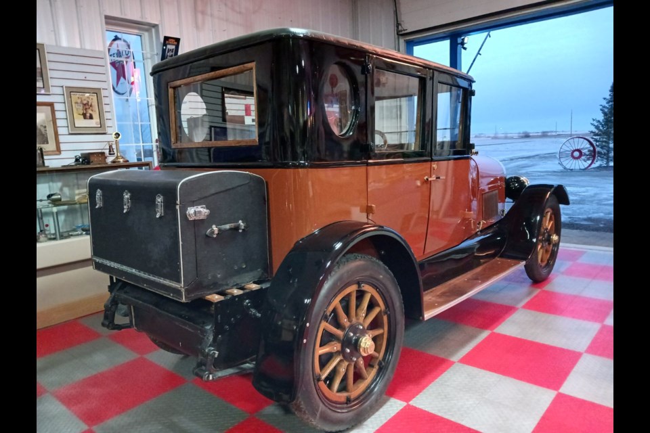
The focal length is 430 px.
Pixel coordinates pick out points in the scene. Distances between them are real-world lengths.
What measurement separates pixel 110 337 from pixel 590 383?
9.89 ft

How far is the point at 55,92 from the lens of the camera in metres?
3.87

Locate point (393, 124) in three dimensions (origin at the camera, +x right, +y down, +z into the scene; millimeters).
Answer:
(397, -539, 2533)

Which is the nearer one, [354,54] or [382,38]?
[354,54]

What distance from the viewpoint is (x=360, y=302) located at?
2105mm

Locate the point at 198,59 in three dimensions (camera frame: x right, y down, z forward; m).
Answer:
(-0.65, -0.81, 2.25)

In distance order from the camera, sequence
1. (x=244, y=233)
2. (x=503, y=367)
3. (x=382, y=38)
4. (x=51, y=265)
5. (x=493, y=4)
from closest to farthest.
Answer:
(x=244, y=233) < (x=503, y=367) < (x=51, y=265) < (x=493, y=4) < (x=382, y=38)

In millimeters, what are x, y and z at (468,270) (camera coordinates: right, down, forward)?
(1050, 395, 3184)

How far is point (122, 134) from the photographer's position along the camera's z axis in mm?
4598

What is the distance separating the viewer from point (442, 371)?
244 cm

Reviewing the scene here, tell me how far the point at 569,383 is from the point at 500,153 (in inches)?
216

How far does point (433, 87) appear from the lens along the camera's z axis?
2.74m

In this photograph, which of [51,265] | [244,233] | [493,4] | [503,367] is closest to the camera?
[244,233]

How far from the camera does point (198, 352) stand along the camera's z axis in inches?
72.2

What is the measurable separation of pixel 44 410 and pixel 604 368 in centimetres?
300

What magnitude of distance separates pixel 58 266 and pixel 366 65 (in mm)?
2886

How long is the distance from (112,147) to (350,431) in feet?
11.7

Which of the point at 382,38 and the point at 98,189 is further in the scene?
the point at 382,38

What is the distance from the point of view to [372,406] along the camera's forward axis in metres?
2.05

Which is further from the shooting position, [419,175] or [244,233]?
[419,175]

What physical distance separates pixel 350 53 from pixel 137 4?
344 cm

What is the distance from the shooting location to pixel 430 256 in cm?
291

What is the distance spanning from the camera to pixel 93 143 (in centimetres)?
413
